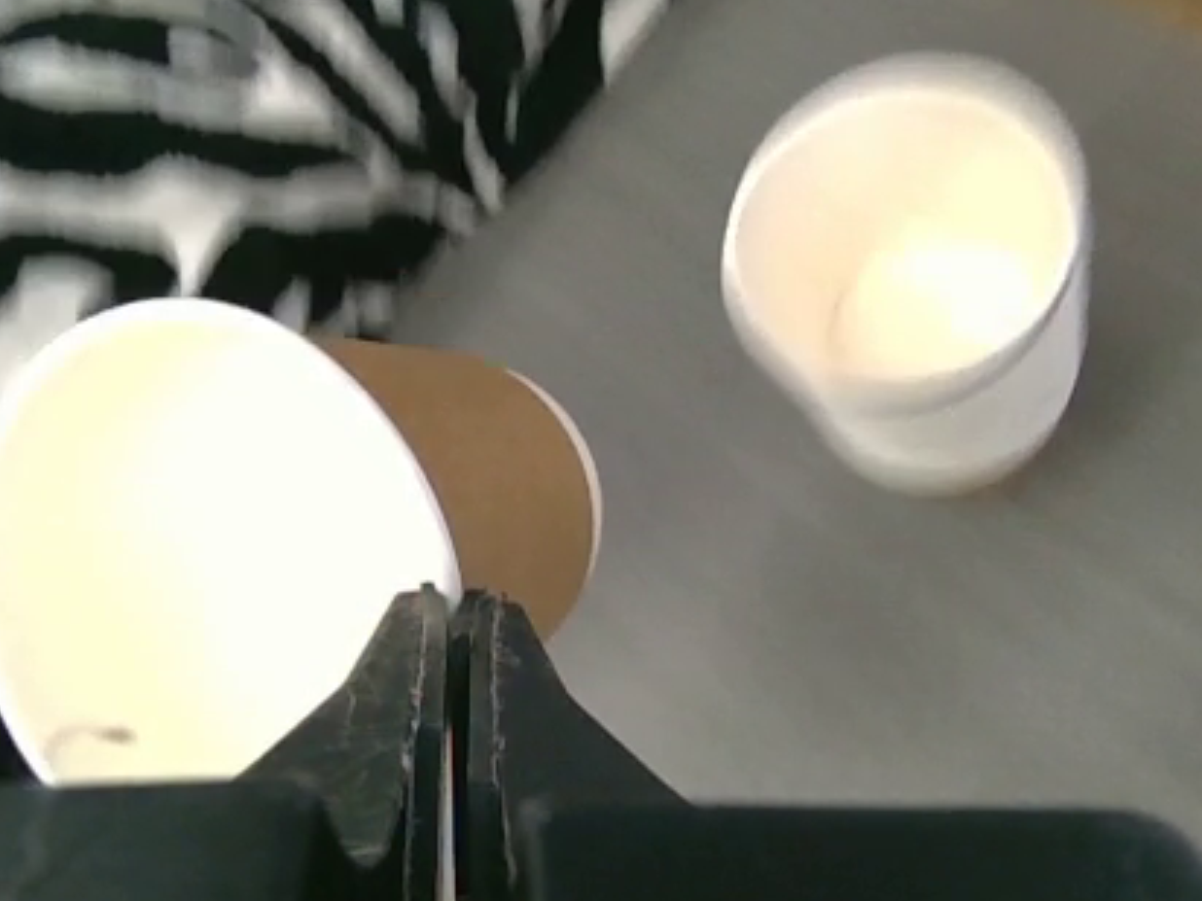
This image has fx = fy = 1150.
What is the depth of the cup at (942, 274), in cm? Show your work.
Actual size ≈ 8.9 cm
Opposite edges: (722, 274), (1086, 274)
Apparent size = 1086 - 722 = 364 px
Depth = focal length * actual size / apparent size = 1150 * 8.9 / 364 = 28.1 cm
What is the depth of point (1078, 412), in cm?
45.7
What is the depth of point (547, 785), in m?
0.083
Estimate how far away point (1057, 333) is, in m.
0.301
